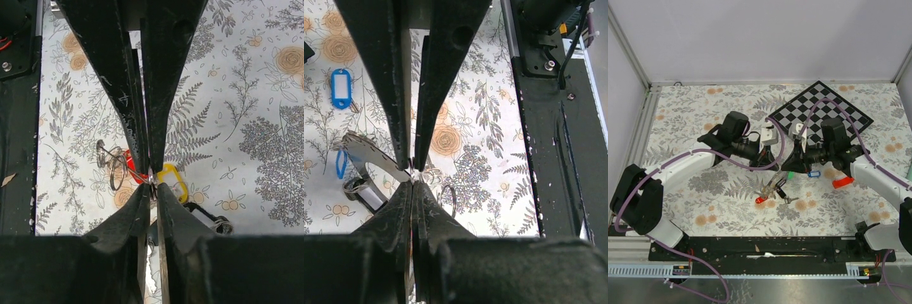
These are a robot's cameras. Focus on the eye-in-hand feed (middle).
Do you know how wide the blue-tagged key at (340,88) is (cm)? 2.3
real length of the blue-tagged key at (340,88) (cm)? 4.9
